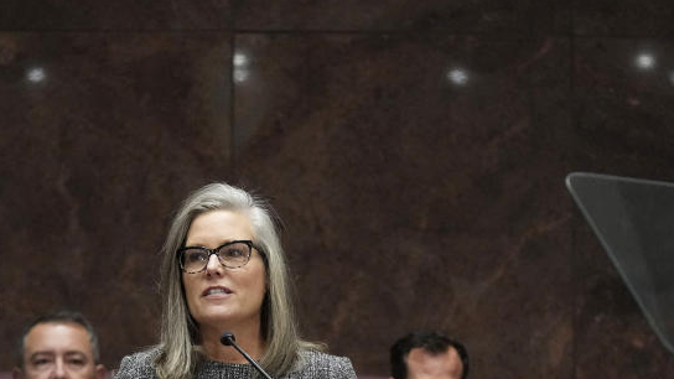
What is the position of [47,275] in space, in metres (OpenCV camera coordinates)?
(-1.07, 0.32, 11.55)

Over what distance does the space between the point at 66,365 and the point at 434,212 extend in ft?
7.76

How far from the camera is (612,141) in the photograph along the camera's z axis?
38.0 feet

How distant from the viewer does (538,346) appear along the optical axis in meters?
11.5

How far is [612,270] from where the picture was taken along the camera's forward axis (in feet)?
38.3

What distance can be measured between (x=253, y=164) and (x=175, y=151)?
29 centimetres

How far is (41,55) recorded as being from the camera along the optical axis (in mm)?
11652

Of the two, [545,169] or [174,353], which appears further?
[545,169]

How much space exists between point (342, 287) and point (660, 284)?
22.8 ft

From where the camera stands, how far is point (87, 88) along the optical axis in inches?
459

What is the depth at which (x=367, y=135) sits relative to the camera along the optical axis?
11.7m

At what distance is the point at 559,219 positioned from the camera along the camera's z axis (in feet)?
38.0

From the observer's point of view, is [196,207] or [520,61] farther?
[520,61]

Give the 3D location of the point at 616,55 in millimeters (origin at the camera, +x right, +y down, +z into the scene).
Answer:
(1036, -499, 11671)

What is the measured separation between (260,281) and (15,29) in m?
6.44

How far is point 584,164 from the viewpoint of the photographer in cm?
1155

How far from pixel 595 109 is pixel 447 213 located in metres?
0.67

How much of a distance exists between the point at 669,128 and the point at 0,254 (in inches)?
99.0

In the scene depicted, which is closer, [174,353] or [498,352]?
[174,353]

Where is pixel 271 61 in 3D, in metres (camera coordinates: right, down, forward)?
(-0.24, -0.48, 11.71)

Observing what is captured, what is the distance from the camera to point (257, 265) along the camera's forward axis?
5.34 metres
